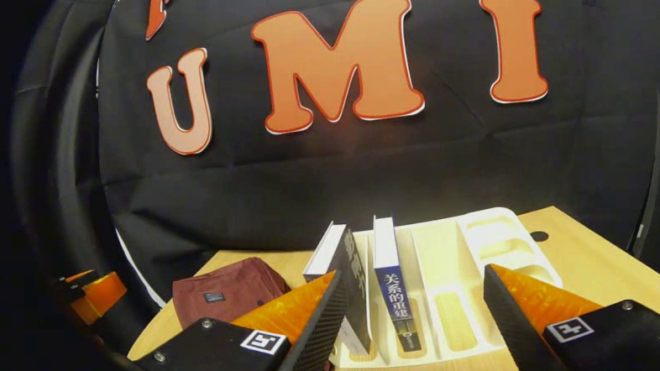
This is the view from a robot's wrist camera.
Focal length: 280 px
how far is the point at (518, 236) from the point at (276, 193) in real life
Answer in inches. No need to be exact. Leave out the unit. 22
How far is the point at (518, 236) from where the picture was taken, in inches? No need to be exact. Leave out the unit. 14
Find out if the point at (468, 97) is farther than 10 in from the camera
(Y/N) Y
